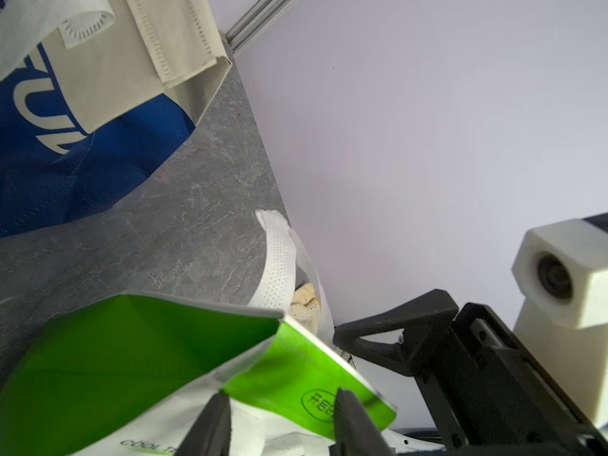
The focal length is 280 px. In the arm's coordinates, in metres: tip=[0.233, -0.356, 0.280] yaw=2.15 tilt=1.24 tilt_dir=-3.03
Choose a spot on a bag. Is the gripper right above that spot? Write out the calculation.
Bag: pixel (65, 102)
Going straight down, the gripper lands at: (191, 412)
Gap right in the picture ~ -0.080 m
Gap up in the picture ~ 0.135 m
Picture right, in the arm's axes = (cos(yaw), sin(yaw)) = (cos(2.15), sin(2.15)) = (-0.547, 0.837)
Picture up, in the arm's axes = (-sin(yaw), cos(yaw)) = (-0.837, -0.547)
Move = gap right * picture right + gap up * picture up = -0.080 * (-0.547, 0.837) + 0.135 * (-0.837, -0.547) = (-0.069, -0.141) m
Goal = tip + move = (0.233, -0.356) + (-0.069, -0.141) = (0.164, -0.497) m
Distance to move = sqrt((-0.069)**2 + (-0.141)**2) = 0.157 m
Lined up (within 0.02 m)? 0.157 >= 0.02, so no
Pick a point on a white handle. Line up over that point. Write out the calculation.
White handle: pixel (28, 19)
Going straight down, the gripper lands at: (191, 412)
Gap right in the picture ~ -0.106 m
Gap up in the picture ~ 0.147 m
Picture right, in the arm's axes = (cos(yaw), sin(yaw)) = (cos(2.15), sin(2.15)) = (-0.547, 0.837)
Picture up, in the arm's axes = (-sin(yaw), cos(yaw)) = (-0.837, -0.547)
Move = gap right * picture right + gap up * picture up = -0.106 * (-0.547, 0.837) + 0.147 * (-0.837, -0.547) = (-0.065, -0.169) m
Goal = tip + move = (0.233, -0.356) + (-0.065, -0.169) = (0.168, -0.525) m
Distance to move = sqrt((-0.065)**2 + (-0.169)**2) = 0.181 m
Lined up before the move (within 0.02 m)? 0.181 >= 0.02, so no
